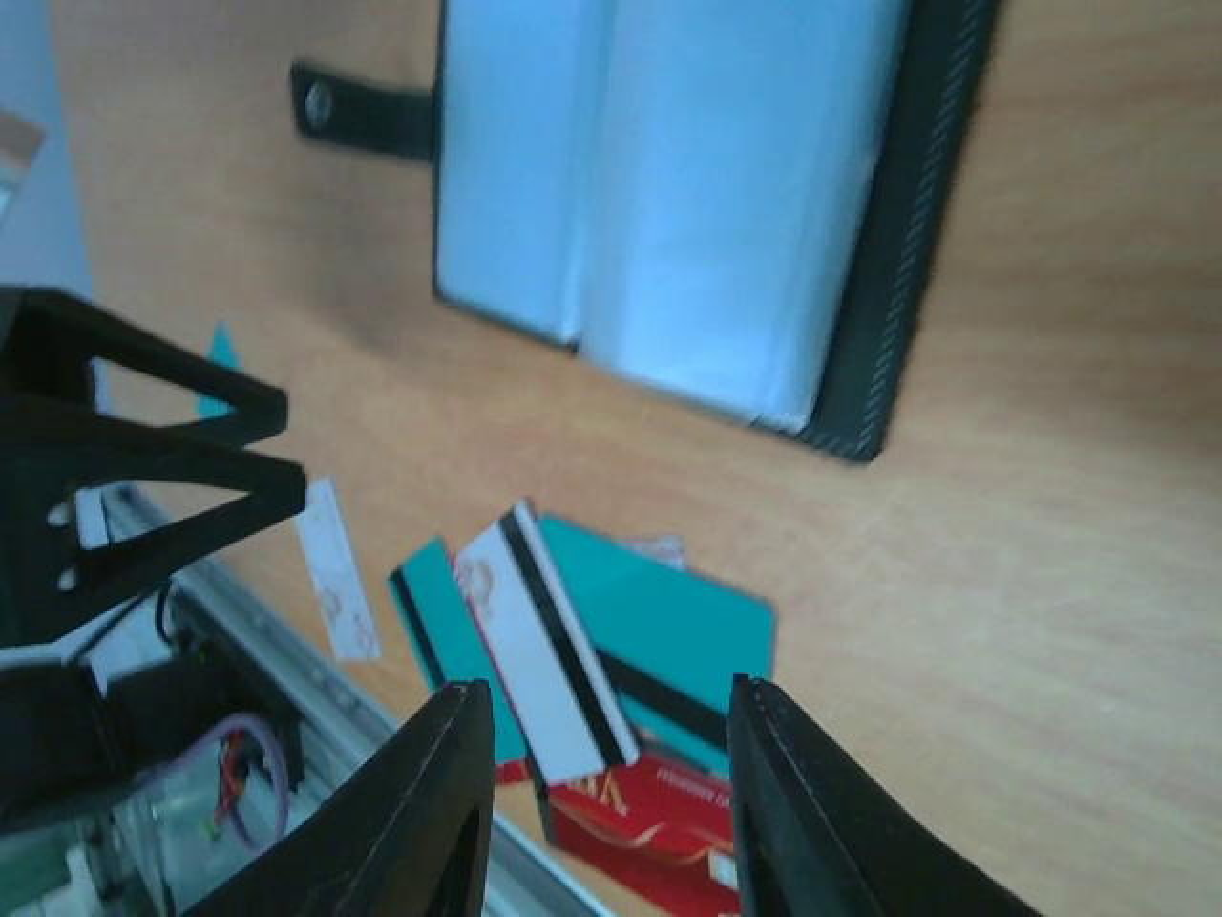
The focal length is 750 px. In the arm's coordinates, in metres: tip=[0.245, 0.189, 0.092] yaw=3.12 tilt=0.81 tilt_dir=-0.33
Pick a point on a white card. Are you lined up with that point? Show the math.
White card: pixel (319, 524)
Spot straight below the gripper: (903, 554)
Error right in the picture ≈ -0.279 m
Error up in the picture ≈ -0.059 m, ignoring height (the point only appears above the landing spot because of the viewpoint)
Picture right, in the arm's axes = (cos(yaw), sin(yaw)) = (cos(3.12), sin(3.12)) = (-1.000, 0.022)
Picture up, in the arm's axes = (-sin(yaw), cos(yaw)) = (-0.022, -1.000)
Move = error right * picture right + error up * picture up = -0.279 * (-1.000, 0.022) + (-0.059) * (-0.022, -1.000) = (0.280, 0.053) m
Goal = tip + move = (0.245, 0.189) + (0.280, 0.053) = (0.525, 0.242) m
Length of the move = sqrt(0.280^2 + 0.053^2) = 0.285 m
Lined up (within 0.02 m)? 0.285 >= 0.02, so no
